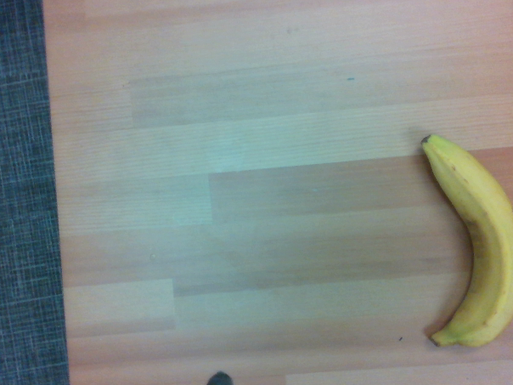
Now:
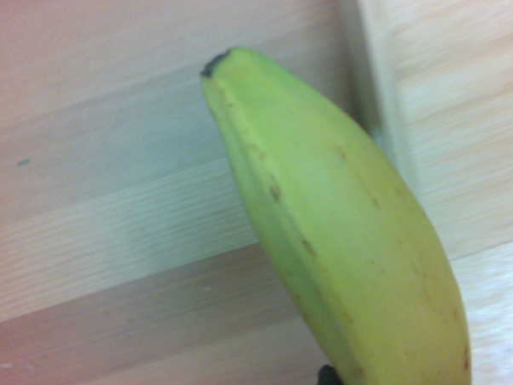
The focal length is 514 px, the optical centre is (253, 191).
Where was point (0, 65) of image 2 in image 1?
[353, 27]
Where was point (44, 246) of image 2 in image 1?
[350, 125]
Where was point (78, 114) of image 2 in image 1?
[386, 58]
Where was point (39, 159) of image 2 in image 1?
[359, 79]
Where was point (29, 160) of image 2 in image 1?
[354, 78]
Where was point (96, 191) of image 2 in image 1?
[385, 101]
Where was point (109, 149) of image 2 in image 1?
[398, 79]
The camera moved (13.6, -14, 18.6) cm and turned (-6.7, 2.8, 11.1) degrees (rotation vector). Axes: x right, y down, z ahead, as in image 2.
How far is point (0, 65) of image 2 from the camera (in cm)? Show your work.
Same point in image 1: (353, 27)
Lens distortion: small
Corrected for the turn = (353, 27) rotated by (6.7, -2.8, -11.1) degrees = (291, -55)
Disparity in x = 291 - 0 = 291 px
Pixels from centre = 291 - 253 = 38 px
Depth = (focal length · move right - pixels from centre · move ahead) / disparity = (514 · 13.6 - 38 · 18.6) / 291 = (6990.4 - 706.8) / 291 = 6283.6 / 291 = 21.6 cm
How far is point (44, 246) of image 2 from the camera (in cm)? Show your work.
Same point in image 1: (350, 125)
Lens distortion: small
Corrected for the turn = (350, 125) rotated by (6.7, -2.8, -11.1) degrees = (306, 48)
Disparity in x = 306 - 44 = 262 px
Pixels from centre = 306 - 253 = 53 px
Depth = (focal length · move right - pixels from centre · move ahead) / disparity = (514 · 13.6 - 53 · 18.6) / 262 = (6990.4 - 985.8) / 262 = 6004.6 / 262 = 22.9 cm
